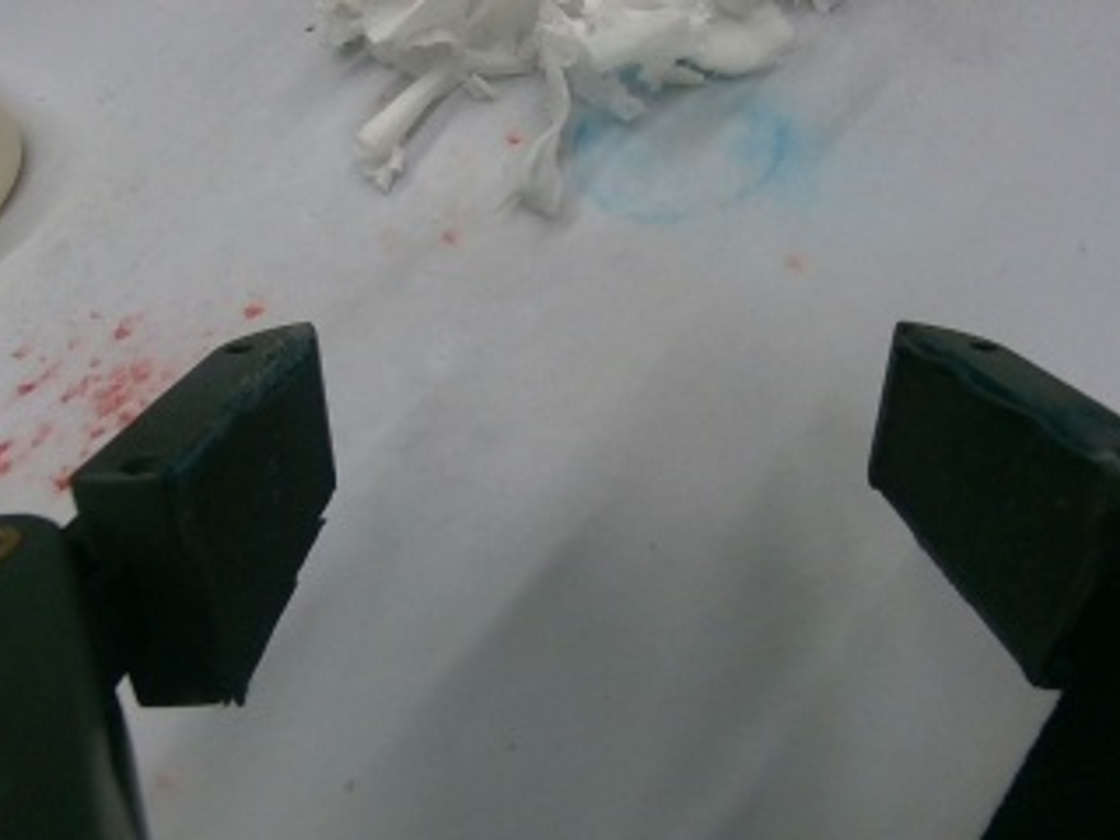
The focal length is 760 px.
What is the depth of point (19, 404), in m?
0.167
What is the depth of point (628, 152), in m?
0.163
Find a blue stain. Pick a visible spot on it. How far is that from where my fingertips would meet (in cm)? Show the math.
Where the fingertips would meet: at (597, 387), depth ≈ 10.8 cm
Blue stain: at (670, 166), depth ≈ 15.8 cm
Forward = object depth − fingertip depth = 15.8 − 10.8 = 5.0 cm
Right of the fingertips ≈ 1.7 cm
Down from the fingertips ≈ -4.8 cm
Total distance = √(forward² + right² + down²) = √(5.0² + 1.7² + (-4.8)²) = 7.1 cm
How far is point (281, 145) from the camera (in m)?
0.189
